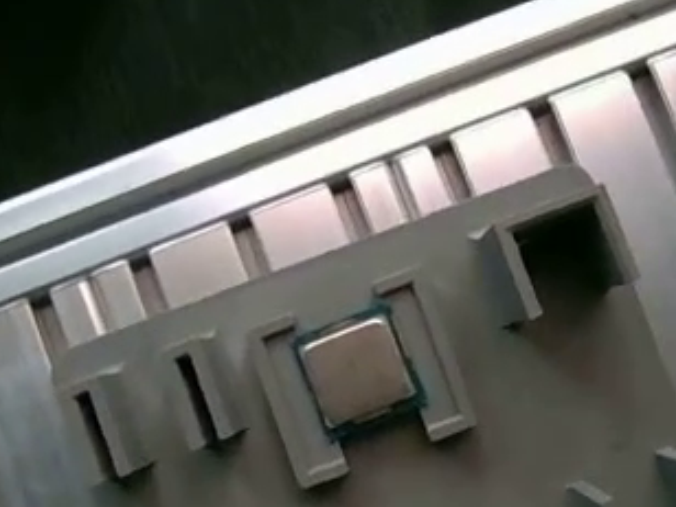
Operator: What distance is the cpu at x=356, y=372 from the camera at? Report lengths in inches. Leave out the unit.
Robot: 11.6
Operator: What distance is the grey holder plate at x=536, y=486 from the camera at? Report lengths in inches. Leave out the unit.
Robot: 11.9
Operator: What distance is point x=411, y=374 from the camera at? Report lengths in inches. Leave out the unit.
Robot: 11.6
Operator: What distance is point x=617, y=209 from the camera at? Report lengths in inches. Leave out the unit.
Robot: 12.5
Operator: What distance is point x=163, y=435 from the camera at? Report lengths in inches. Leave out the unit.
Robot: 12.1
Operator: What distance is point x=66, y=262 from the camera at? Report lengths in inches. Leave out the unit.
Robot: 12.7
